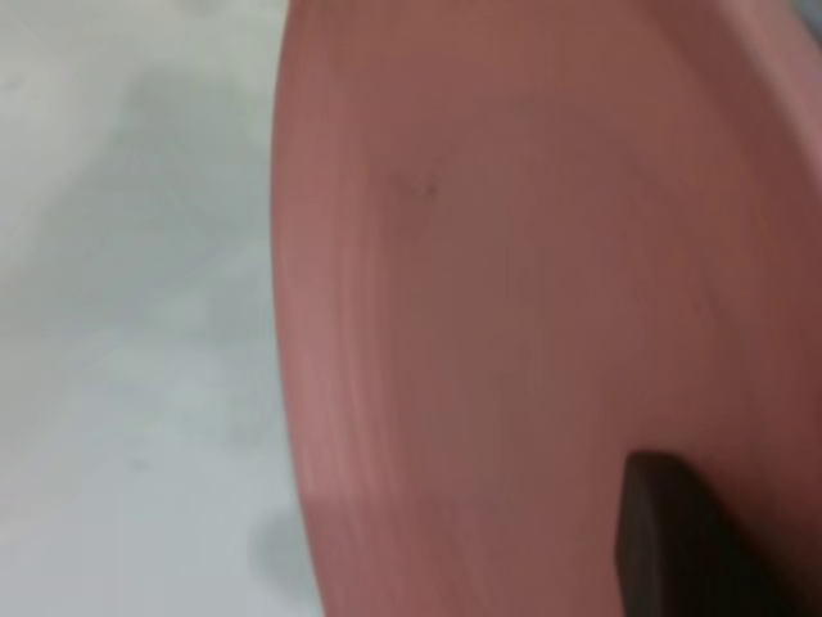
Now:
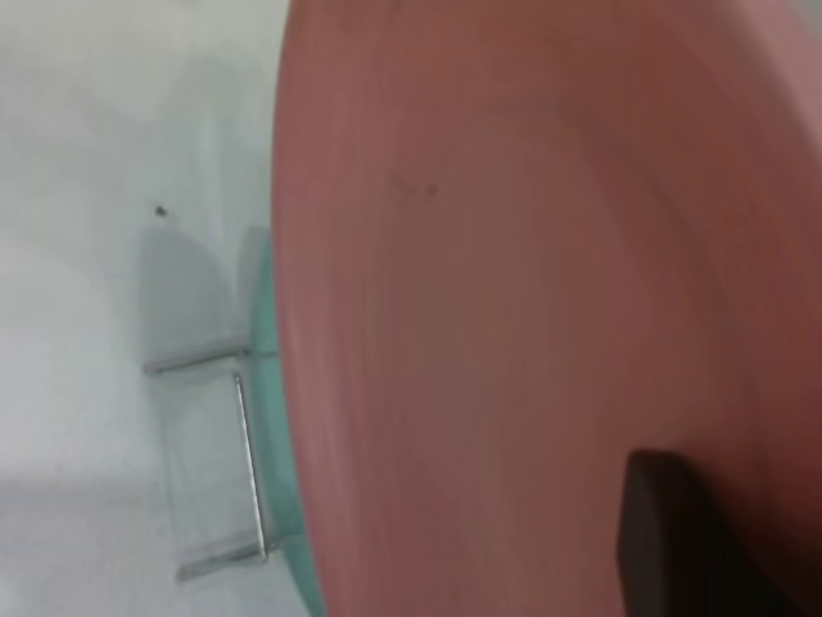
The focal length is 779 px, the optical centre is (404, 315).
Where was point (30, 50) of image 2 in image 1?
[245, 87]
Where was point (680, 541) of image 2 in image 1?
on the gripper
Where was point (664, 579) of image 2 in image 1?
on the gripper
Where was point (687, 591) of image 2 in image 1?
on the gripper
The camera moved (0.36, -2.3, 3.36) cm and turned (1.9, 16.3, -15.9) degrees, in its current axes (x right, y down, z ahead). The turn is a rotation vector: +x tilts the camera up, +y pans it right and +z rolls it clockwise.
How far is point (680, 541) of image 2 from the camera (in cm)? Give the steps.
Match in image 1: it moves with the camera, so can't triangulate
Estimated depth ≈ 9.7 cm
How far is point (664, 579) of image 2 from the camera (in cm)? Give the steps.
Match in image 1: it moves with the camera, so can't triangulate
Estimated depth ≈ 9.1 cm
